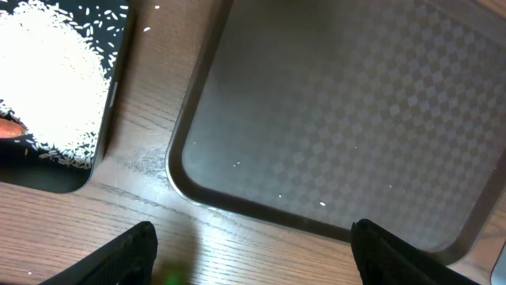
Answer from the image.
1. What is the projected distance from the fingertips to the brown serving tray near column 340, row 130 along the approach direction?
Options: 195 millimeters | 105 millimeters | 57 millimeters
195 millimeters
2. Test item: indicate whether the carrot is located left or right of the gripper.
Options: right | left
left
3. Where does the brown serving tray near column 340, row 130 sit laterally compared with the fingertips?
Options: 96 millimeters right | 96 millimeters left
96 millimeters right
4. From the camera, how far is the carrot?
Options: 226 millimeters | 157 millimeters
226 millimeters
